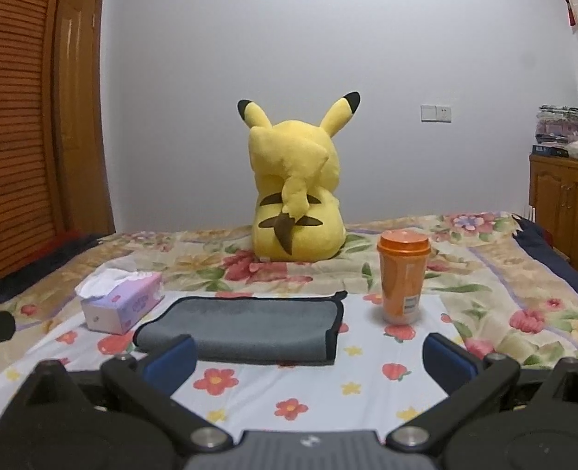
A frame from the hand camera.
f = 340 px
The distance from the camera to the point at (120,206) is 2.04 m.
From the lens, the point at (488,175) is about 1.67 m away.
Of the point at (491,189) and the point at (548,332), the camera is farther from the point at (491,189).
The camera is separated from the point at (263,60) by 1.69 m.
The point at (84,30) has a depth from the camera of 1.57 m.
The point at (95,91) appears at a camera distance of 1.77 m.
distance from the point at (488,175) to the point at (95,91) is roughly 2.40 m
